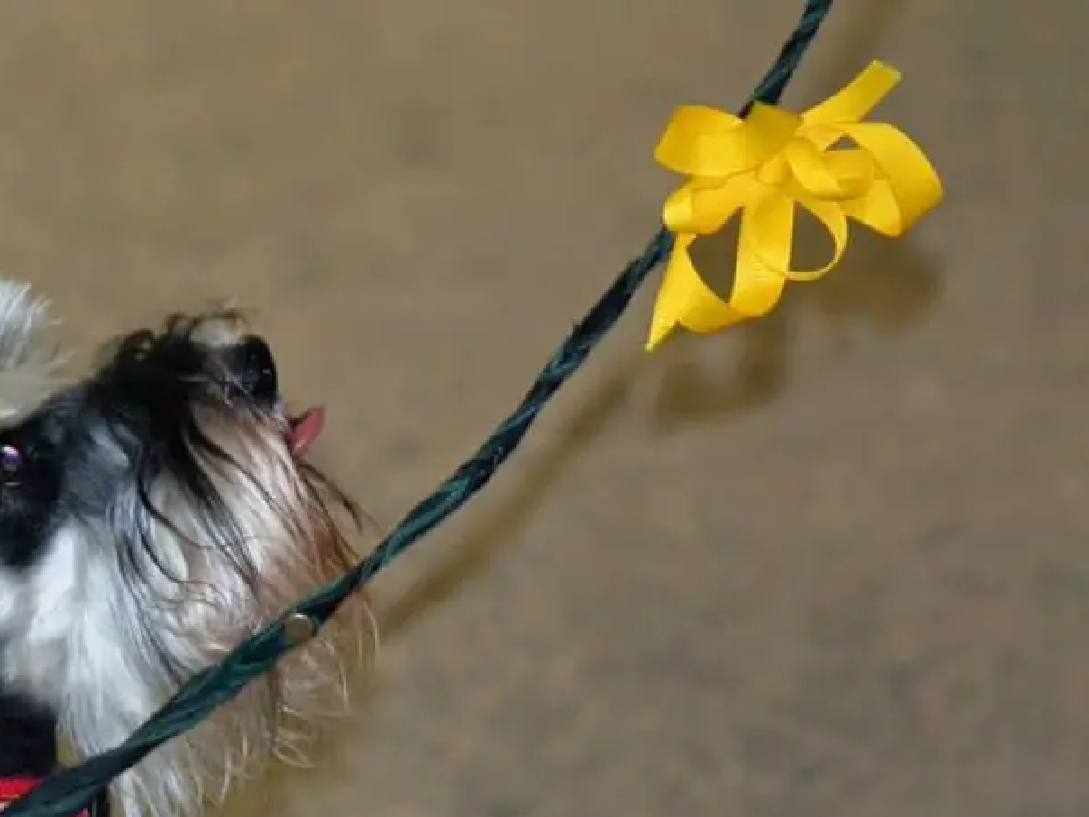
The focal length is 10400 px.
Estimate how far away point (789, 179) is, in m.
3.200
